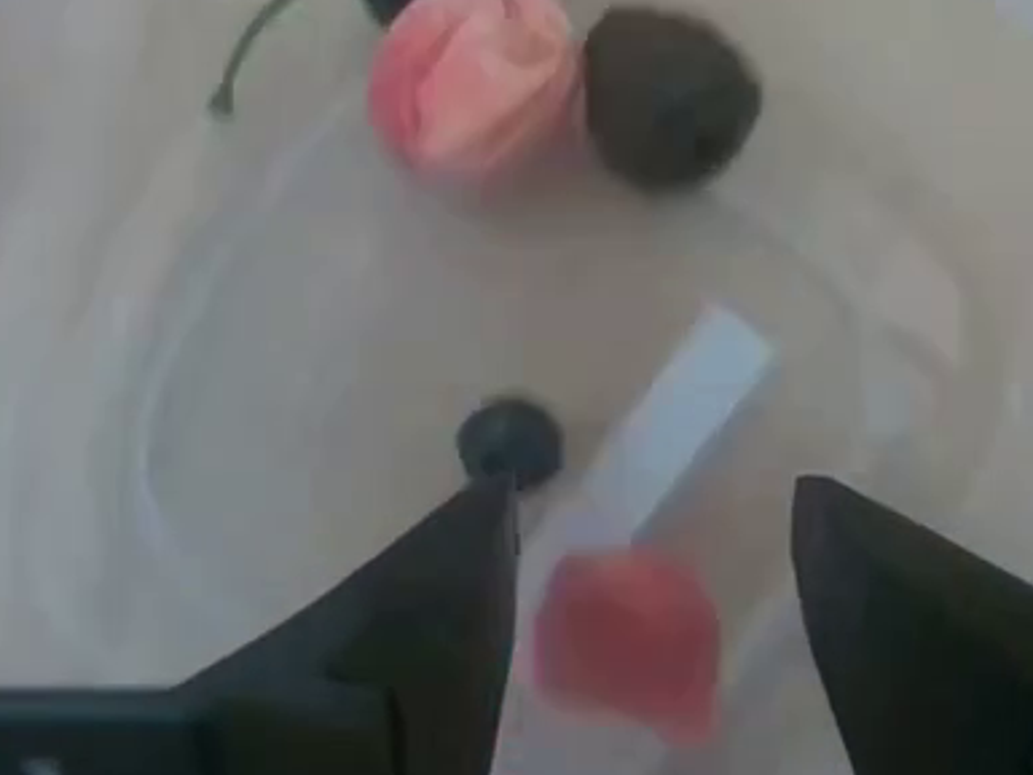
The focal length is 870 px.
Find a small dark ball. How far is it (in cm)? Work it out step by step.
Position in the image: (508, 438)
Opposite edges: (457, 443), (562, 443)
Size in pixels = 562 - 457 = 105 px
Physical size ≈ 1.7 cm
Distance = focal length · physical size / size in pixels = 870 · 1.7 / 105 = 14.1 cm
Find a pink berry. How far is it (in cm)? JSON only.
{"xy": [478, 73], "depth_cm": 11.4}
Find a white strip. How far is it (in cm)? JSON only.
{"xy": [664, 422], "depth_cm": 13.7}
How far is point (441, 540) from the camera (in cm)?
8.6
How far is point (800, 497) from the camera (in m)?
0.103
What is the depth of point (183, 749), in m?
0.036
